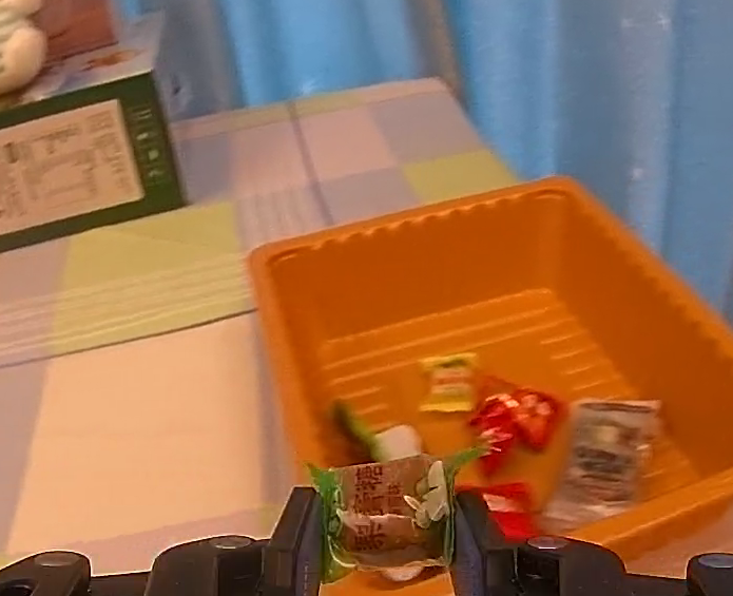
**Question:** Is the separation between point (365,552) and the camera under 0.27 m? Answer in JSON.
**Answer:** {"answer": true}

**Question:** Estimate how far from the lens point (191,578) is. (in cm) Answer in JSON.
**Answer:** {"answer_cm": 8.5}

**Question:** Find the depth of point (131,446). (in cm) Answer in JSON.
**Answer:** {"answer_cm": 44.8}

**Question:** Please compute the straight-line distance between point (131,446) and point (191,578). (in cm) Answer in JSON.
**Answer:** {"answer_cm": 38.7}

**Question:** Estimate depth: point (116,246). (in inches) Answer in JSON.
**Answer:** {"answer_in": 25.3}

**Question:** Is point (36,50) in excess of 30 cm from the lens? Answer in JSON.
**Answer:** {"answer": true}

